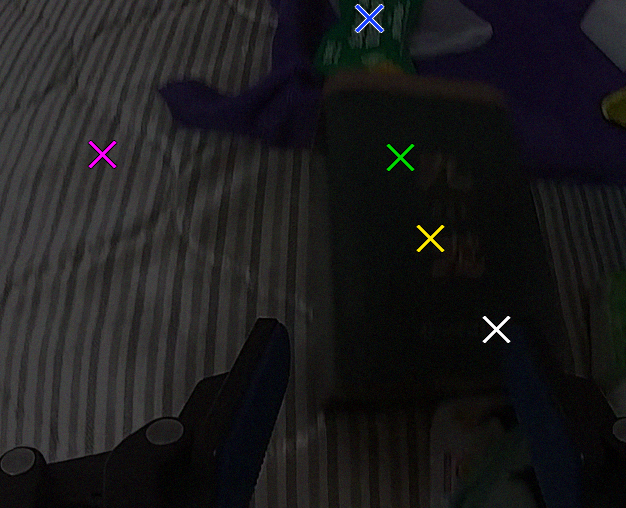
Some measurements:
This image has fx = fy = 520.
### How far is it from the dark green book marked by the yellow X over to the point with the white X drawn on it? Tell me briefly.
About 4 cm, straight-line.

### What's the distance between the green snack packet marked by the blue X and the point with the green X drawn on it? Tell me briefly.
Roughly 14 cm.

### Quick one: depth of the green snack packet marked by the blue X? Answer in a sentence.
It's 27 cm away.

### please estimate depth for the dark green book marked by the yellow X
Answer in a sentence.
The depth is 17 cm.

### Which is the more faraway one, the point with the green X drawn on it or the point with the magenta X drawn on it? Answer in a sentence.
The point with the magenta X drawn on it is the more distant one.

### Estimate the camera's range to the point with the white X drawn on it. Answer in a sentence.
I'd say 15 cm.

